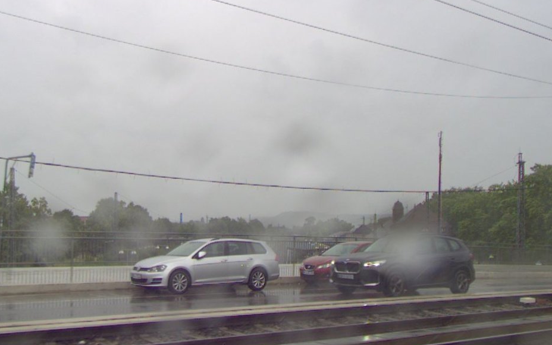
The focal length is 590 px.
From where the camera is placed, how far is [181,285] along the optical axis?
49.5 ft

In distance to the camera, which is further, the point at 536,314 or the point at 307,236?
the point at 307,236

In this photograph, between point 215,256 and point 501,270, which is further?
point 501,270

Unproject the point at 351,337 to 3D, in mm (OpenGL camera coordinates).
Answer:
(895, -1917, -7171)

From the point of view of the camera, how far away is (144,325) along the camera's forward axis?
800 centimetres

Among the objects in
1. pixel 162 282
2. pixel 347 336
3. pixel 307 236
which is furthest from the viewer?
pixel 307 236

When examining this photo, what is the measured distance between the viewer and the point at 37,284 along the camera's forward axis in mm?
14623

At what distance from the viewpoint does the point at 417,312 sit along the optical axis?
421 inches

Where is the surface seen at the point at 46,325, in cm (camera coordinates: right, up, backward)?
(-319, -204, -765)

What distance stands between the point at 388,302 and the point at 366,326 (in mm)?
2687

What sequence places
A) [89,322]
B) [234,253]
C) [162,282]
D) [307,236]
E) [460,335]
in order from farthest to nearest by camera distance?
[307,236] → [234,253] → [162,282] → [460,335] → [89,322]

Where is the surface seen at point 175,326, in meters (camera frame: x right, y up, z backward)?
(-1.45, -2.14, -8.26)

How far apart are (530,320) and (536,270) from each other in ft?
73.3

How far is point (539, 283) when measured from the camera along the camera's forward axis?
16.9 m

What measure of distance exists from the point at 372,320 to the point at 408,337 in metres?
1.04

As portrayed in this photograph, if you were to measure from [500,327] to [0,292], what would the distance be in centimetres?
1142

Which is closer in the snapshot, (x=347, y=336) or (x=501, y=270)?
(x=347, y=336)

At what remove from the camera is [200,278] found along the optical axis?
15.7 m

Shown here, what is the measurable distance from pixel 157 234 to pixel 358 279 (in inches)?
355

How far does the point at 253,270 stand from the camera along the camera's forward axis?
16.8 metres

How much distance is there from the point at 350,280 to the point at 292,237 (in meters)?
10.6

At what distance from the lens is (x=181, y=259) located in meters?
15.3

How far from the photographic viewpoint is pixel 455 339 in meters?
7.47
